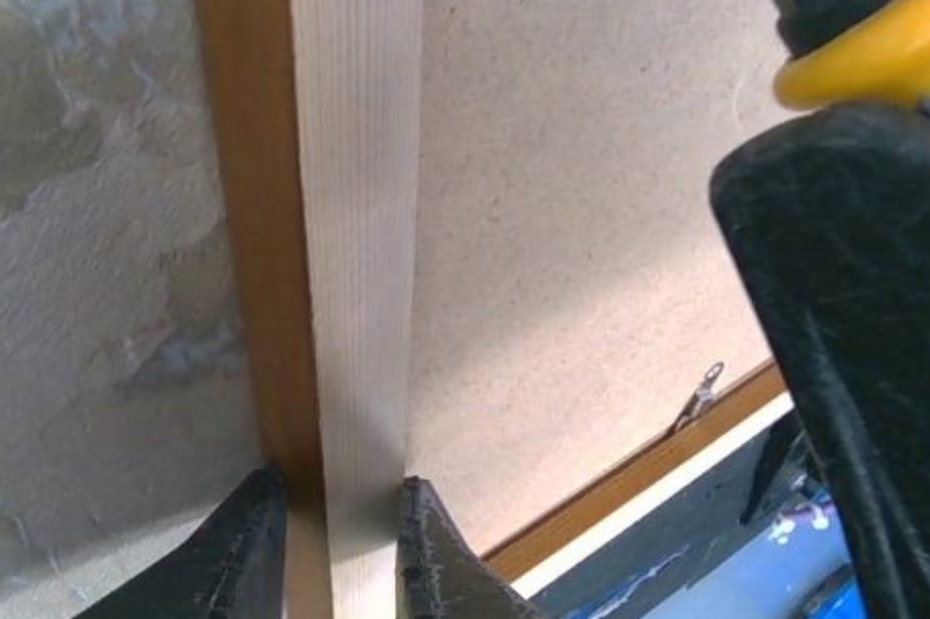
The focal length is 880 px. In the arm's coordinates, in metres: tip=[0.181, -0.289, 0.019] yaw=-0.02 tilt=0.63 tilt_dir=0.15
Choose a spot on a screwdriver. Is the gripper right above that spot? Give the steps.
Screwdriver: at (926, 15)
Where the gripper would land: (341, 490)
Gap right in the picture: about 0.009 m
Gap up in the picture: about 0.097 m
Picture right, in the arm's axes = (cos(yaw), sin(yaw)) = (cos(-0.02), sin(-0.02)) = (1.000, -0.020)
Picture up, in the arm's axes = (-sin(yaw), cos(yaw)) = (0.020, 1.000)
Move = gap right * picture right + gap up * picture up = 0.009 * (1.000, -0.020) + 0.097 * (0.020, 1.000) = (0.011, 0.097) m
New position = tip + move = (0.181, -0.289) + (0.011, 0.097) = (0.192, -0.192) m
Distance to move = sqrt(0.011^2 + 0.097^2) = 0.098 m
Lined up (within 0.02 m)? 0.098 >= 0.02, so no
